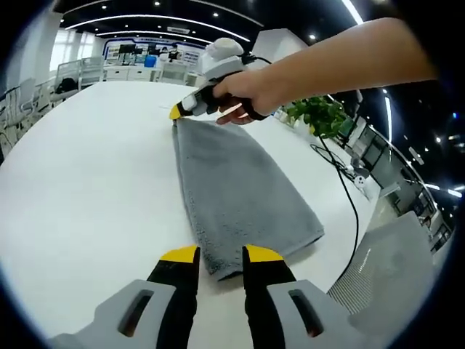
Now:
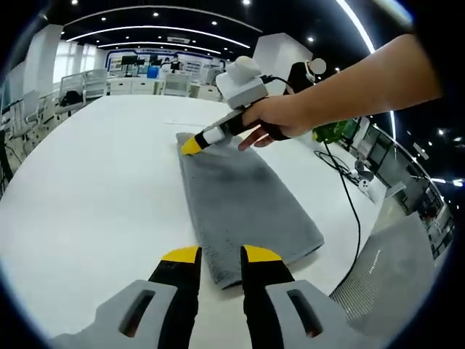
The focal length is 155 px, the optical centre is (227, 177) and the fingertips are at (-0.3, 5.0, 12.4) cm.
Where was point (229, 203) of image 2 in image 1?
[225, 186]
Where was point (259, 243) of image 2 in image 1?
[258, 235]
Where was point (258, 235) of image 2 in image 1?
[255, 221]
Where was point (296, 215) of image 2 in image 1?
[294, 202]
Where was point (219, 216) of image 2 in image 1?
[214, 199]
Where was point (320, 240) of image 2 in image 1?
[320, 231]
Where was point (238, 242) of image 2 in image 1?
[235, 228]
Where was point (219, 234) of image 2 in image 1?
[214, 219]
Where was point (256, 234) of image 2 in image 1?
[253, 220]
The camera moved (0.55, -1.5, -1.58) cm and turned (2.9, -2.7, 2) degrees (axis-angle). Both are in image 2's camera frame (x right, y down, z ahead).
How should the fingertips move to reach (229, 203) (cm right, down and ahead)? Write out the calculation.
Same point in image 1: (225, 186)
Lens distortion: small
Corrected for the turn = (225, 186) rotated by (-2.9, 2.7, -2) degrees = (233, 194)
Shift in y = 194 − 203 = -9 px, too small to triangulate
Depth by eye ≈ 21.9 cm
Right of the camera = (x − centre x) × depth ÷ focal length = (229 − 227) × 21.9 ÷ 155 = 0.3 cm
Down from the camera = (y − centre y) × depth ÷ focal length = (203 − 177) × 21.9 ÷ 155 = 3.7 cm
From the fingertips = (right, down, depth) − fingertips = (0.3, 3.7, 21.9) − (-0.3, 5.0, 12.4) = (0.6, -1.3, 9.5) cm
Between the fingers? no
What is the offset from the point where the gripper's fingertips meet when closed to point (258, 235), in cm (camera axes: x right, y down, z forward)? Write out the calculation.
Same point in image 1: (255, 221)
Lens distortion: small
Corrected for the turn = (255, 221) rotated by (-2.9, 2.7, -2) degrees = (265, 229)
Shift in x = 265 − 258 = 7 px, too small to triangulate
Depth by eye ≈ 18.2 cm
Right of the camera ≈ 3.9 cm
Down from the camera ≈ 7.2 cm
From the fingertips = (right, down, depth) − fingertips = (3.9, 7.2, 18.2) − (-0.3, 5.0, 12.4) = (4.2, 2.2, 5.8) cm
Between the fingers? no
